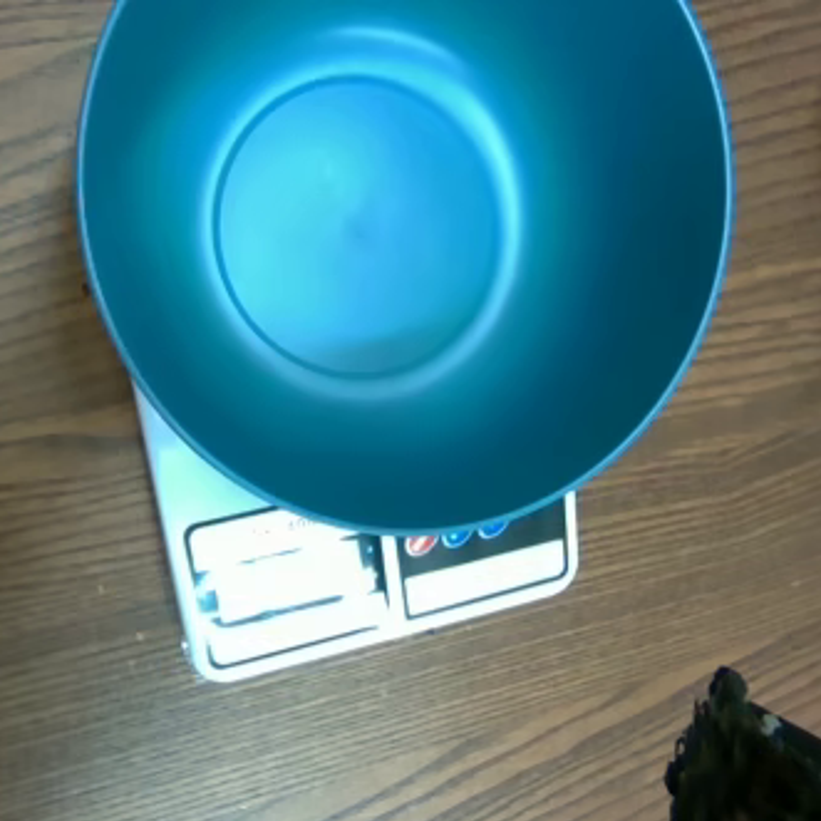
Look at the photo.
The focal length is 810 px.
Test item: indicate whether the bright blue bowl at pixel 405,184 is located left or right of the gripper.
right

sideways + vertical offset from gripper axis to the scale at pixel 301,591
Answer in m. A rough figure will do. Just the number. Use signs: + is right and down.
-0.01, 0.10

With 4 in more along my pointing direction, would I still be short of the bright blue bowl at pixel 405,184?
Yes.

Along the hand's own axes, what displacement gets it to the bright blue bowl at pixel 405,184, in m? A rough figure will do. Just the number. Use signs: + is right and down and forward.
0.03, -0.03, 0.20

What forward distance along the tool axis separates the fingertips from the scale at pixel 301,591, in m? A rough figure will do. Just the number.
0.16

